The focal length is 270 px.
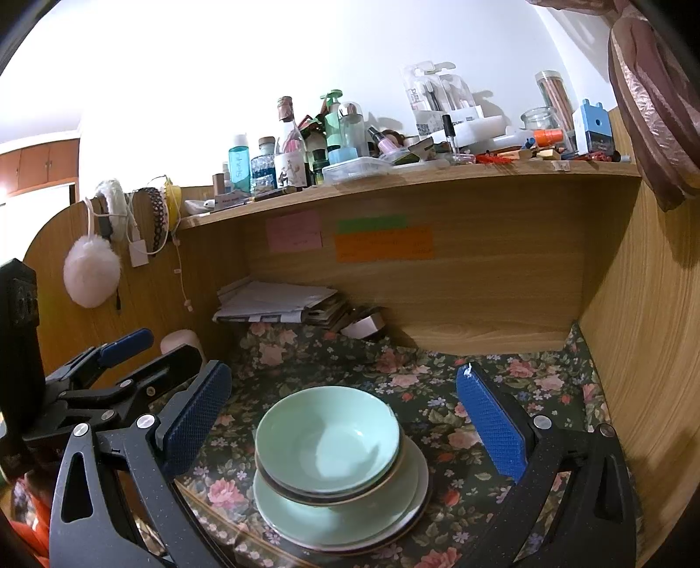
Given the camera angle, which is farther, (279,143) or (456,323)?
(456,323)

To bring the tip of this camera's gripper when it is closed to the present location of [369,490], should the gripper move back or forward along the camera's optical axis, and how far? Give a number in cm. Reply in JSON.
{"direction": "forward", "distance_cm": 5.5}

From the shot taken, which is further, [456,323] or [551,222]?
[456,323]

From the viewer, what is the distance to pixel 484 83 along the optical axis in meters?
0.35

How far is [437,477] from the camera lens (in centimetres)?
24.7

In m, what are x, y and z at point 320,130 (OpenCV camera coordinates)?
(-0.045, -0.310, 0.461)

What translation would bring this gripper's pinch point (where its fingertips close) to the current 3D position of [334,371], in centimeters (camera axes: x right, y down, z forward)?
(-2.0, 12.9, 40.3)

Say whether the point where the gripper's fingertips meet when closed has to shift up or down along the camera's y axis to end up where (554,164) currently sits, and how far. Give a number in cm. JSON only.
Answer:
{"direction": "up", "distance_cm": 16.8}

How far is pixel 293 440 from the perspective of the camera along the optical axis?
0.27 metres

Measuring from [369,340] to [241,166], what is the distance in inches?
17.35

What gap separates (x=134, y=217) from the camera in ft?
1.24

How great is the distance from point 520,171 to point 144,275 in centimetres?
60.3

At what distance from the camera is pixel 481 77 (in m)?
0.35

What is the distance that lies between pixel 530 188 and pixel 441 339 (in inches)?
14.07

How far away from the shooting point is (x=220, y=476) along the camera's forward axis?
0.28 metres

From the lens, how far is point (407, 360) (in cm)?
52.4

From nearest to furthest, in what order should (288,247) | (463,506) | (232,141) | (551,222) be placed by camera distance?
1. (463,506)
2. (551,222)
3. (232,141)
4. (288,247)

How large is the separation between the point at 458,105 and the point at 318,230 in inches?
15.37

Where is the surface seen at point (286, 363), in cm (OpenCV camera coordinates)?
(-11.4, 14.9, 52.4)

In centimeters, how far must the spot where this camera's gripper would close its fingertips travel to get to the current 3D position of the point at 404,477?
20.8

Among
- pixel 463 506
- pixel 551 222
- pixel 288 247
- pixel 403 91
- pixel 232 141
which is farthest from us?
pixel 288 247

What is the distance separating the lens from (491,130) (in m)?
0.27

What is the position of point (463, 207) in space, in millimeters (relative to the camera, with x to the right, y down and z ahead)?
(223, -152, 450)

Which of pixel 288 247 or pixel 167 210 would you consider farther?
pixel 288 247

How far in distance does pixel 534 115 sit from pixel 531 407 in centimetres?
44.2

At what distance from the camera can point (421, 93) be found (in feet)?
1.19

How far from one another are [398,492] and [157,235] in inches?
21.26
